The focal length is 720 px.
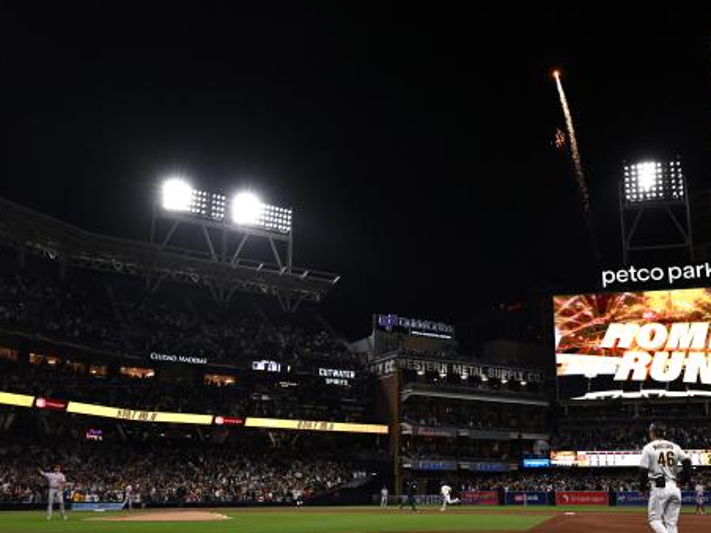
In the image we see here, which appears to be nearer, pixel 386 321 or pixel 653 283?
pixel 653 283

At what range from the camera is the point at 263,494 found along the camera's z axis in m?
54.3

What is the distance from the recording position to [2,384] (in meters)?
47.1

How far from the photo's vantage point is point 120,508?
45.1 metres

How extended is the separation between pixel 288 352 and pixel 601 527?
48287mm

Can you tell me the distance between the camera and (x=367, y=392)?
240ft

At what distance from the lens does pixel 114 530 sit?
22.7m

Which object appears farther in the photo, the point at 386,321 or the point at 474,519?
the point at 386,321

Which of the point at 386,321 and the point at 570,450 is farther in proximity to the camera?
the point at 386,321

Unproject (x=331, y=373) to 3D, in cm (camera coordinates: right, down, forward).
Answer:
(-233, 1043, 7063)

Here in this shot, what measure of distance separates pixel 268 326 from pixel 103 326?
675 inches

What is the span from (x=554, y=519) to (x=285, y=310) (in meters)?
47.1

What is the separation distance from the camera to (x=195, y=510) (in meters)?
44.0

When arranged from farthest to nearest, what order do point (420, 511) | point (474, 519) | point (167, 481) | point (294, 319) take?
point (294, 319) > point (167, 481) > point (420, 511) > point (474, 519)

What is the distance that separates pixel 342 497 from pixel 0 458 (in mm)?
24478

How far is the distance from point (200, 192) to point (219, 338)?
13.3 metres

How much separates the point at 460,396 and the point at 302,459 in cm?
1810

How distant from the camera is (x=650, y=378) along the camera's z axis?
208 feet

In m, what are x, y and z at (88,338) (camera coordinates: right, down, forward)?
(-20.52, 5.60, 57.30)

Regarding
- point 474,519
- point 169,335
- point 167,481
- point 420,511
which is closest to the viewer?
point 474,519

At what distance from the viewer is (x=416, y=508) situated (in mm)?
46176

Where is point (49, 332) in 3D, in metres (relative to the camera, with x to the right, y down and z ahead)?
(-22.08, 4.80, 53.94)

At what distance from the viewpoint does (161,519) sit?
3051 centimetres
